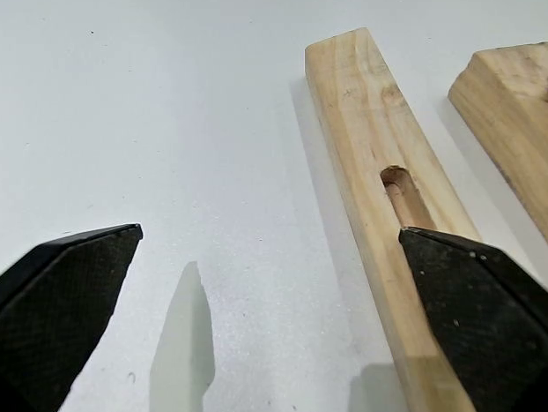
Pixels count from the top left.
Seen from the camera, the surface at (119, 108) lies at a depth of 17 cm.
The estimated distance from the surface at (245, 123) to the surface at (328, 399) is 14 cm.
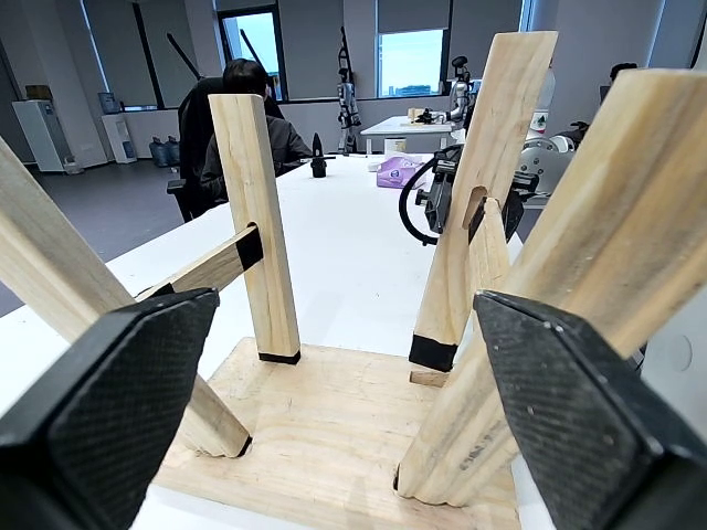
Seen from the camera, the surface at (481, 242) lies at a depth of 21 cm.
The estimated distance from the surface at (369, 384) to the surface at (119, 495) is 23 cm.
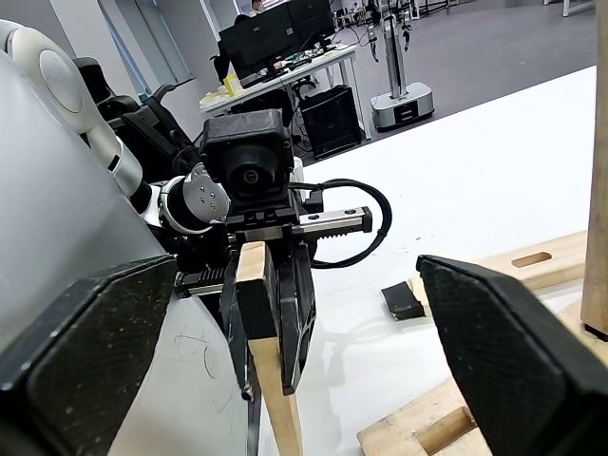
Seen from the camera, the surface at (524, 202) lies at a depth of 34 cm.
The estimated distance from the surface at (497, 135) to the surface at (446, 166) is 11 cm.
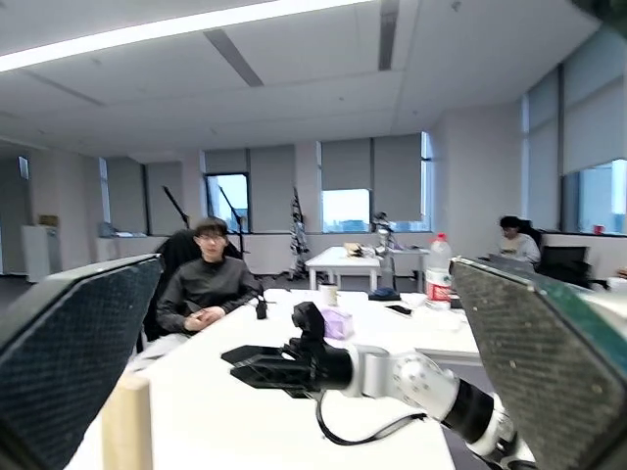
Seen from the camera, the surface at (437, 405) lies at a depth of 32 cm.
The estimated distance from the surface at (490, 345) to the surface at (459, 385) is 30 cm.
